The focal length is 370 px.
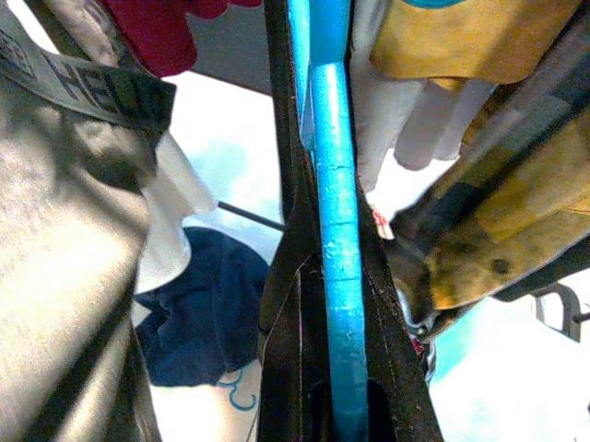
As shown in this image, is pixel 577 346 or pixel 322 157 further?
pixel 577 346

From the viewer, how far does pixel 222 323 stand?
74.0cm

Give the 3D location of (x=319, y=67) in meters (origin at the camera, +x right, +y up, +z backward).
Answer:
(0.004, 0.025, -0.063)

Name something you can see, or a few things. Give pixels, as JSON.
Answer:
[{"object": "blue hanger", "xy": [334, 221]}]

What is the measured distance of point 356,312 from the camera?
0.197 feet

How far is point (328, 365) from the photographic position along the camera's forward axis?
0.06m

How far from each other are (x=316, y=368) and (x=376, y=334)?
0.040 ft

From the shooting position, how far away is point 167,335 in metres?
0.75

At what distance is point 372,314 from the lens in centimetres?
6.7

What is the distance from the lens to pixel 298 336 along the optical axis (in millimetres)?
65

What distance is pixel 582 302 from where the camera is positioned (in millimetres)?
773

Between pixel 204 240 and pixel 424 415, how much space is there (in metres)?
0.76

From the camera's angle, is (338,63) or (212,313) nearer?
(338,63)

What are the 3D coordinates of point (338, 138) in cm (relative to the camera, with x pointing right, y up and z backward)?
(0.7, 1.3, -6.2)

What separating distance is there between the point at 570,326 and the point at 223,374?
0.72 m

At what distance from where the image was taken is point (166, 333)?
74.8 cm
